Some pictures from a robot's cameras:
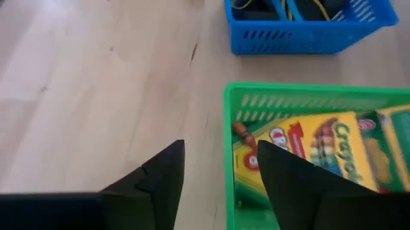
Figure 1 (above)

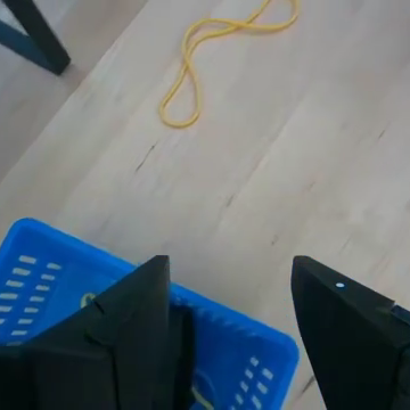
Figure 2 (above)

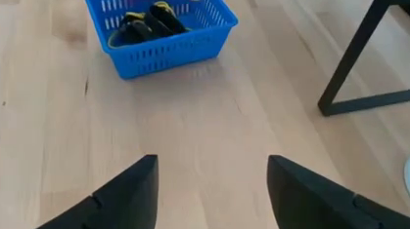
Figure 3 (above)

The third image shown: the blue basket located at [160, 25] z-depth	37.3 cm
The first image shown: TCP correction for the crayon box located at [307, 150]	right by 6.8 cm; down by 2.6 cm
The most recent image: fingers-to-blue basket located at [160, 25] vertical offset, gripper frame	up by 2.5 cm
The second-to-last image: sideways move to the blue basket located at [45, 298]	left by 10.3 cm
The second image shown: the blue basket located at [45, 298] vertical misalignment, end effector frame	down by 7.3 cm
